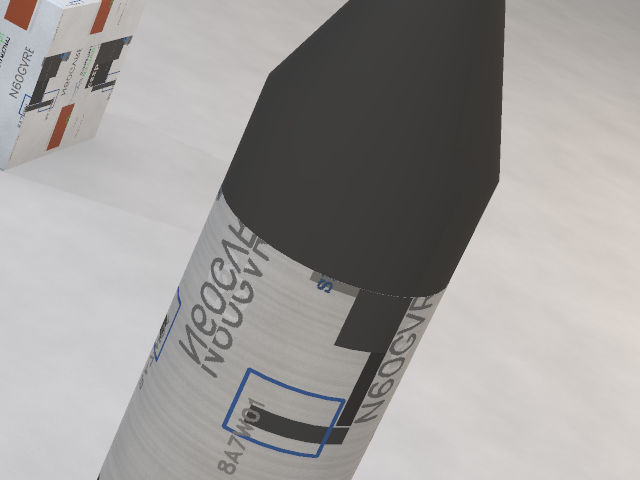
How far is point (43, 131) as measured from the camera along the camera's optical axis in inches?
32.25

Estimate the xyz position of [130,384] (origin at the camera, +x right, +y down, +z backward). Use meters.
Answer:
(-0.079, 0.060, -0.666)

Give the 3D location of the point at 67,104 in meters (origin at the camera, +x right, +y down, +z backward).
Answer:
(-0.131, -0.070, -0.829)

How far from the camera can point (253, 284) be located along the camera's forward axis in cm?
46.4

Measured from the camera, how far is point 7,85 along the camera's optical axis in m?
0.788

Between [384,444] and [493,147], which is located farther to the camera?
[384,444]

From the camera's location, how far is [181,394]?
48.3 centimetres

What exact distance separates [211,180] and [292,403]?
17.36 inches

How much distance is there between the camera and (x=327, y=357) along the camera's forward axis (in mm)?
467

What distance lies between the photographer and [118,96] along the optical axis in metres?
0.961

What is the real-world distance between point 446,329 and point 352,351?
0.387 metres

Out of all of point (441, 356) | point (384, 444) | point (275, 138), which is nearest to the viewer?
point (275, 138)

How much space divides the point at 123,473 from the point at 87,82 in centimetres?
37.5

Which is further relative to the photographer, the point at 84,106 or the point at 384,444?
the point at 84,106

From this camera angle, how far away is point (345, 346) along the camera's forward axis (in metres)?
0.466

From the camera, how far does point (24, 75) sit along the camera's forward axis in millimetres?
783

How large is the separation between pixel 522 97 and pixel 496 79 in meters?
0.902

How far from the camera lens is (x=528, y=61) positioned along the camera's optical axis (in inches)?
58.08

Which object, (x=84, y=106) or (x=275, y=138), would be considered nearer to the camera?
(x=275, y=138)

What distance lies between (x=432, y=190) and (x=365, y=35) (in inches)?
1.87

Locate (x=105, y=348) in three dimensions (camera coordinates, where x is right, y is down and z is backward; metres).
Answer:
(-0.092, 0.046, -0.684)

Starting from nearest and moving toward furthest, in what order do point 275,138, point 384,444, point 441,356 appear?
point 275,138 → point 384,444 → point 441,356

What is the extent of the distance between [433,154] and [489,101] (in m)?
0.025
